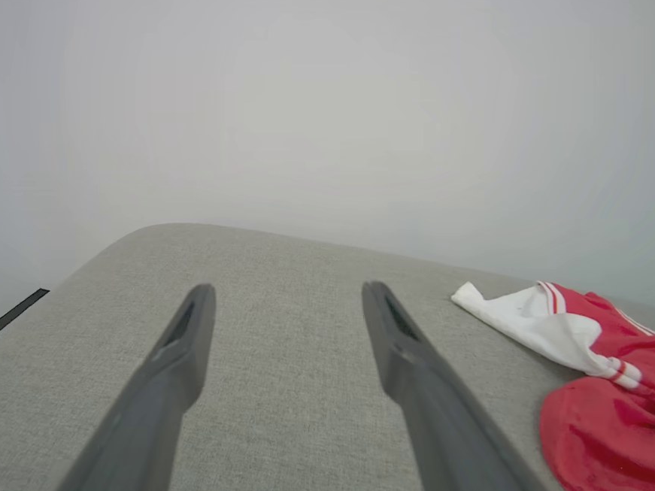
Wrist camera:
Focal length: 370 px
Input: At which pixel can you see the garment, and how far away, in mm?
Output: (653, 407), 257 mm
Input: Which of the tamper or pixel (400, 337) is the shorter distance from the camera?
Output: This photo doesn't show any tamper.
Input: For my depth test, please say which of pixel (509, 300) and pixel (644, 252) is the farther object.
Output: Looks like pixel (644, 252).
